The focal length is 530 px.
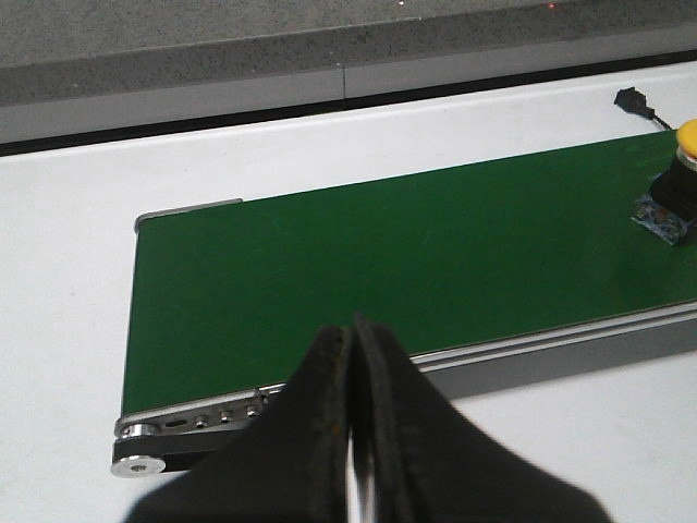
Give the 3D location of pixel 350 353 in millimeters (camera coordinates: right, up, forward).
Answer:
(0, -23, 105)

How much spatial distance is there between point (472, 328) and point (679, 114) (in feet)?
1.266

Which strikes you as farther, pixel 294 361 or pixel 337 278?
pixel 337 278

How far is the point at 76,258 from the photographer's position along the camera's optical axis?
458mm

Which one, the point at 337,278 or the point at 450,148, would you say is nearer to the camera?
the point at 337,278

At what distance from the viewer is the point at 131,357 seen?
31.9 cm

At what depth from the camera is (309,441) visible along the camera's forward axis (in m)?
0.069

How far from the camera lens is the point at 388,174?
50.8cm

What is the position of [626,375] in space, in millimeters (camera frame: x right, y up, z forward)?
(190, -94, 369)

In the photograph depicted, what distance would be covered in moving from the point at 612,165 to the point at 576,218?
65 millimetres

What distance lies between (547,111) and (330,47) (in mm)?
233

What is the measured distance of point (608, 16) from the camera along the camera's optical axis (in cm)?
53.8

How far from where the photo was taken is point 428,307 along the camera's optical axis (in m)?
0.332

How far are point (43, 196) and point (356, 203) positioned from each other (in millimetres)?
318

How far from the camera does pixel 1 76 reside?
491 millimetres

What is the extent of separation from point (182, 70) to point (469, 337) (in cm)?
37.4

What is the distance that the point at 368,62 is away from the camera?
0.541m

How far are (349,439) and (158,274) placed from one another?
0.296m

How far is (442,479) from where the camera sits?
0.196 ft

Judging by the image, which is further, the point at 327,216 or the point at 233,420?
the point at 327,216

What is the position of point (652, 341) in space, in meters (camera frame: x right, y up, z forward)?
(0.216, -0.074, 0.384)

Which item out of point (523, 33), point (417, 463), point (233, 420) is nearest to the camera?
point (417, 463)

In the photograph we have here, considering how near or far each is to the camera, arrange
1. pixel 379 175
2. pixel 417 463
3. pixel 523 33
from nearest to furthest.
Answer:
pixel 417 463, pixel 379 175, pixel 523 33
